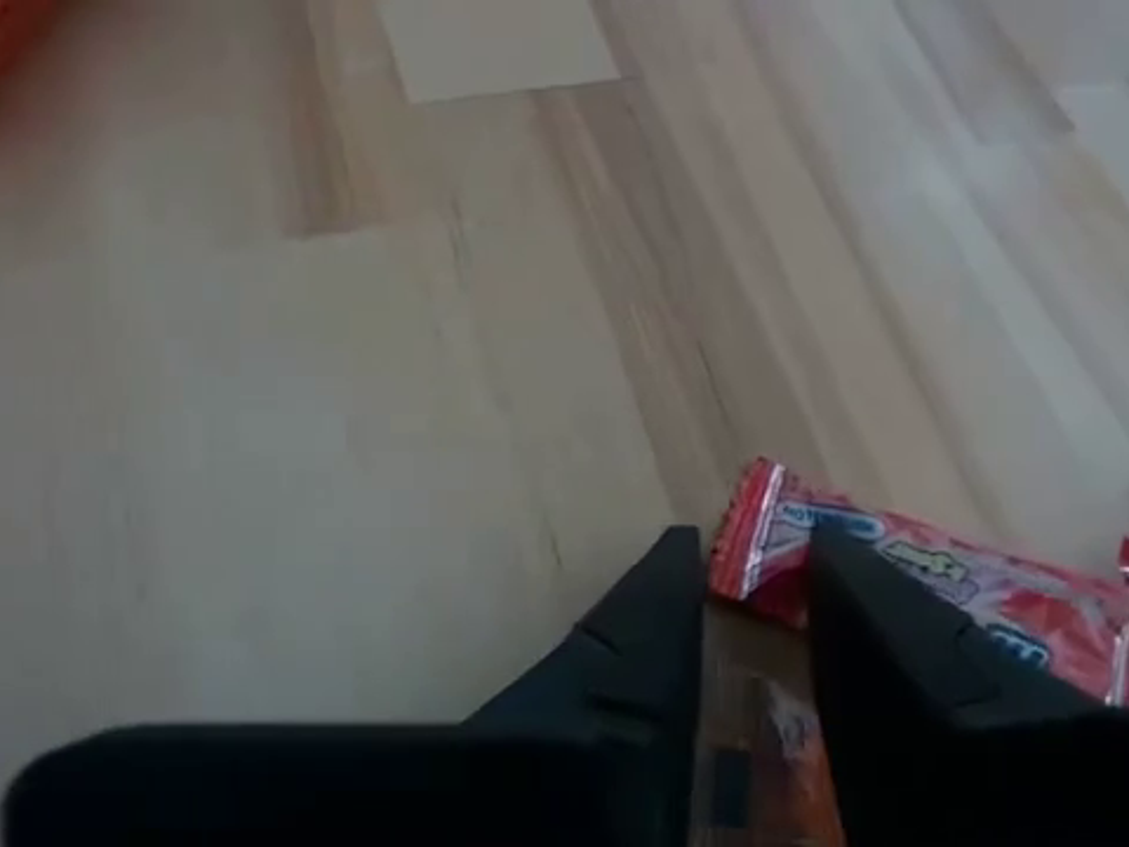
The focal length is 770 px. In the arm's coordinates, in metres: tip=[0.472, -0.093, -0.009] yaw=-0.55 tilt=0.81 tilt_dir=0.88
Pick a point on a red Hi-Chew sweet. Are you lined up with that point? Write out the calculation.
Red Hi-Chew sweet: at (1054, 612)
Where the gripper would land, going straight down: (733, 557)
Offset right in the image ~ 0.040 m
Offset up in the image ~ -0.008 m
Image right, in the arm's axes = (cos(yaw), sin(yaw)) = (cos(-0.55), sin(-0.55)) = (0.853, -0.523)
Image up, in the arm's axes = (-sin(yaw), cos(yaw)) = (0.523, 0.853)
Move = offset right * image right + offset up * image up = 0.040 * (0.853, -0.523) + (-0.008) * (0.523, 0.853) = (0.030, -0.028) m
New position = tip + move = (0.472, -0.093) + (0.030, -0.028) = (0.502, -0.121) m
Length of the move = sqrt(0.030**2 + (-0.028)**2) = 0.041 m
Lined up (within 0.02 m)? 0.041 >= 0.02, so no
